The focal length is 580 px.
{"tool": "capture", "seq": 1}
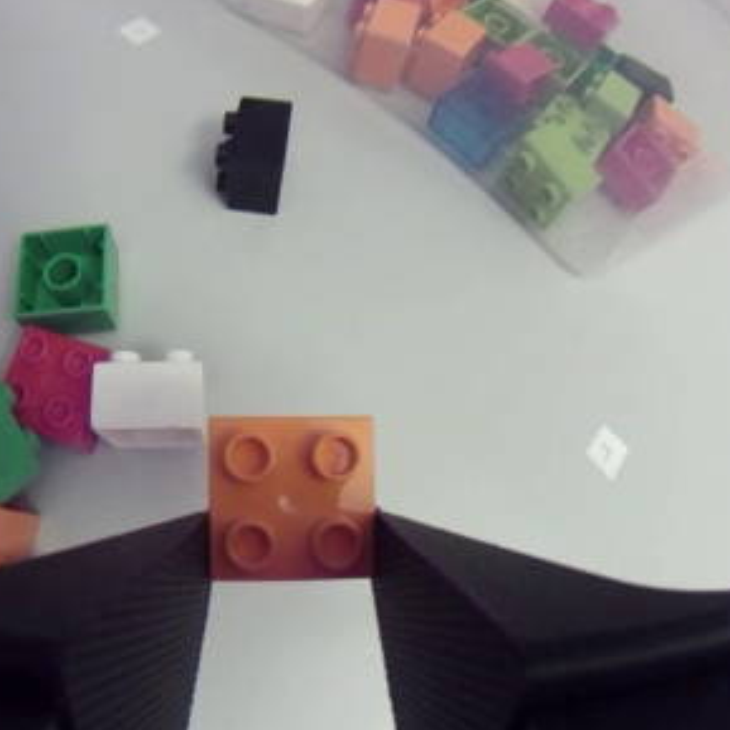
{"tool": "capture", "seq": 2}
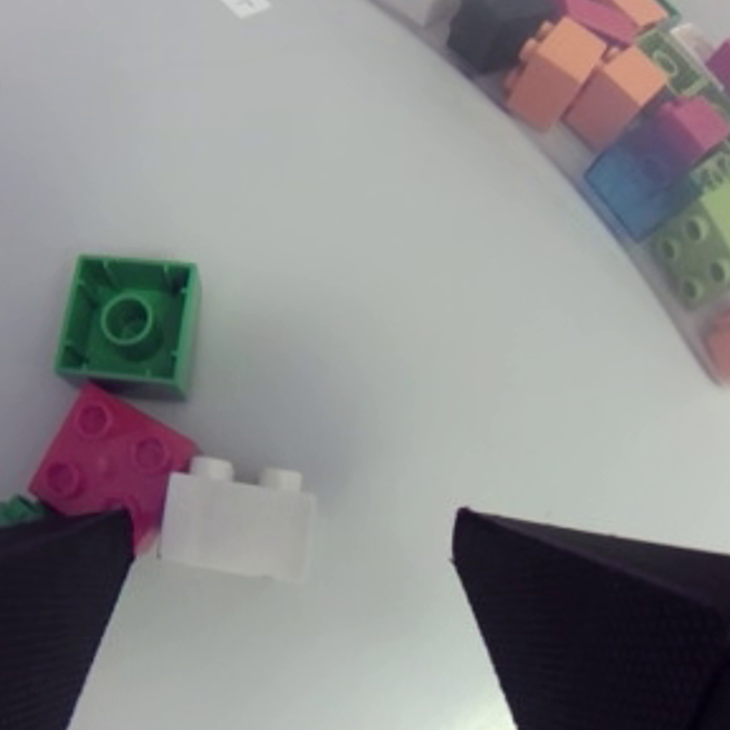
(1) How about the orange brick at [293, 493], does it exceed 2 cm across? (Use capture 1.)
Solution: Yep.
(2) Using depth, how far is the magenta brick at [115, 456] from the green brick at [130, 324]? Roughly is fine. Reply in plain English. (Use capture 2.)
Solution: Roughly 4 cm.
